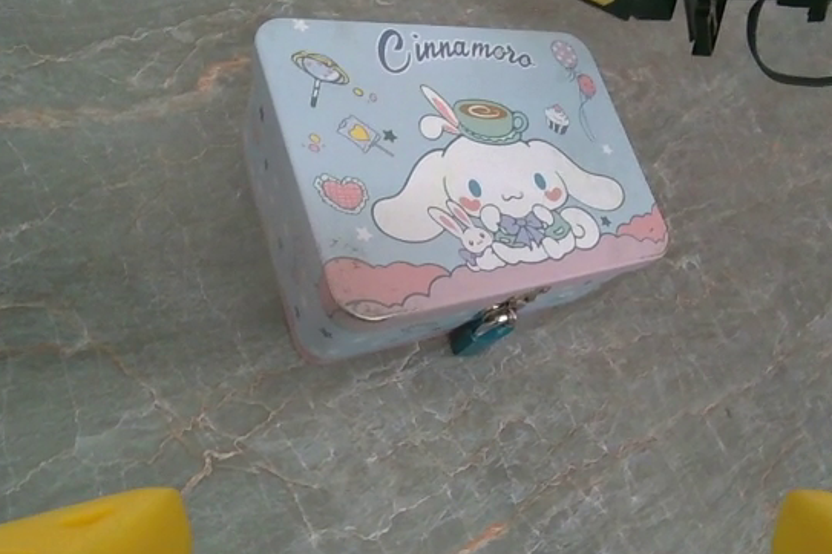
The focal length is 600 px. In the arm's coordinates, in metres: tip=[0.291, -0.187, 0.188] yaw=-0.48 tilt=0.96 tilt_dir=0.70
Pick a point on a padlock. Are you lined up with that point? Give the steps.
Padlock: at (483, 331)
Going straight down, the gripper lands at: (269, 540)
Offset right in the image: about 0.078 m
Offset up in the image: about 0.090 m
Image right, in the arm's axes = (cos(yaw), sin(yaw)) = (cos(-0.48), sin(-0.48)) = (0.887, -0.462)
Image up, in the arm's axes = (-sin(yaw), cos(yaw)) = (0.462, 0.887)
Move = offset right * image right + offset up * image up = 0.078 * (0.887, -0.462) + 0.090 * (0.462, 0.887) = (0.111, 0.044) m
Goal = tip + move = (0.291, -0.187) + (0.111, 0.044) = (0.402, -0.143) m
Length of the move = sqrt(0.111^2 + 0.044^2) = 0.119 m
Lined up (within 0.02 m)? 0.119 >= 0.02, so no
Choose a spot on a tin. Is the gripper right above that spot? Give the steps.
Tin: at (451, 187)
Going straight down, the gripper lands at: (269, 540)
Offset right in the image: about 0.041 m
Offset up in the image: about 0.132 m
Image right, in the arm's axes = (cos(yaw), sin(yaw)) = (cos(-0.48), sin(-0.48)) = (0.887, -0.462)
Image up, in the arm's axes = (-sin(yaw), cos(yaw)) = (0.462, 0.887)
Move = offset right * image right + offset up * image up = 0.041 * (0.887, -0.462) + 0.132 * (0.462, 0.887) = (0.097, 0.098) m
Goal = tip + move = (0.291, -0.187) + (0.097, 0.098) = (0.388, -0.089) m
Length of the move = sqrt(0.097^2 + 0.098^2) = 0.138 m
Lined up (within 0.02 m)? 0.138 >= 0.02, so no
